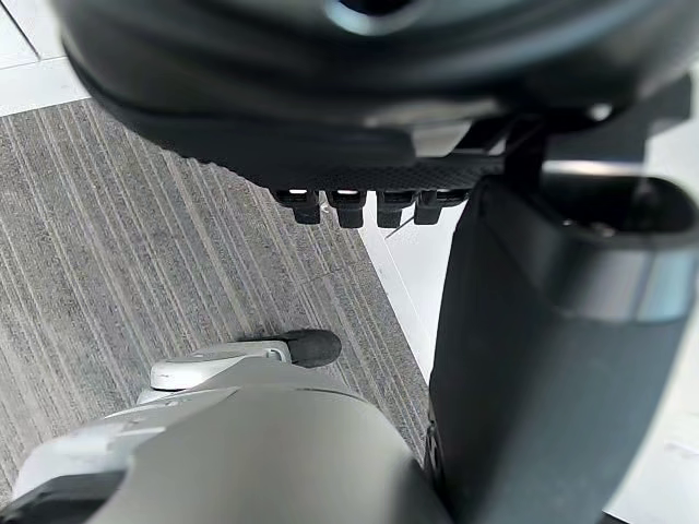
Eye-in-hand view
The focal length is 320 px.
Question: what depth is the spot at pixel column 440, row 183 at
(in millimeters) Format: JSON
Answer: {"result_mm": 70}

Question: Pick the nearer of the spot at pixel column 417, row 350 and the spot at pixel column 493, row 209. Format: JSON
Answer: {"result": "spot at pixel column 493, row 209"}

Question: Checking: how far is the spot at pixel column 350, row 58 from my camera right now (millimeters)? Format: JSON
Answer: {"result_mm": 41}

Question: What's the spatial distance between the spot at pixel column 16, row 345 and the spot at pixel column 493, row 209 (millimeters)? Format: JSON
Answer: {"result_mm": 677}

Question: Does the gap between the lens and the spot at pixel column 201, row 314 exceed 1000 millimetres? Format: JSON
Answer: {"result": false}

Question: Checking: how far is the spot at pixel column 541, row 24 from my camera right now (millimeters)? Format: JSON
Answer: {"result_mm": 36}

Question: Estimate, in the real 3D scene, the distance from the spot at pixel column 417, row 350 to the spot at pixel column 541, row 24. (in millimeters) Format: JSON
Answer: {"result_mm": 630}

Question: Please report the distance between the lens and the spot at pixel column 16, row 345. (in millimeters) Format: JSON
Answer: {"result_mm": 465}

